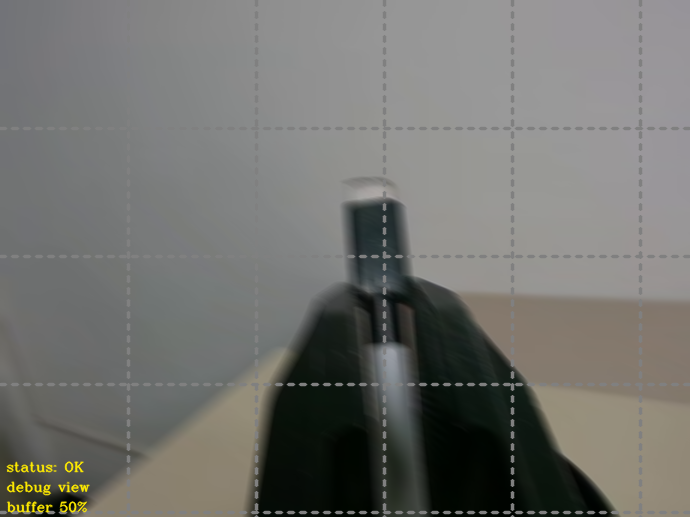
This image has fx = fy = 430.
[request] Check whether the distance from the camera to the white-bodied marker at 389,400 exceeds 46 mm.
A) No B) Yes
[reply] B)
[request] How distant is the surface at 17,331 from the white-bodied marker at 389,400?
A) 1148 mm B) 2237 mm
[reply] A)
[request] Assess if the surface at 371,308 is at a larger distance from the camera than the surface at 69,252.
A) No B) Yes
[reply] A)
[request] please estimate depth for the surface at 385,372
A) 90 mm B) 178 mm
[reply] A)
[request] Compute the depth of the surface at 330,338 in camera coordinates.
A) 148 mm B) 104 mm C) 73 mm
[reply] C)
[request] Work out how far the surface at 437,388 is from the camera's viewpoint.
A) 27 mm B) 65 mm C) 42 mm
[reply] B)
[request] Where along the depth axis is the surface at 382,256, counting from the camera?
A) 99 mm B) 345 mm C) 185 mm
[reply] A)
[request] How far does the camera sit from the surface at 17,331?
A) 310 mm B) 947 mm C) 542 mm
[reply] B)
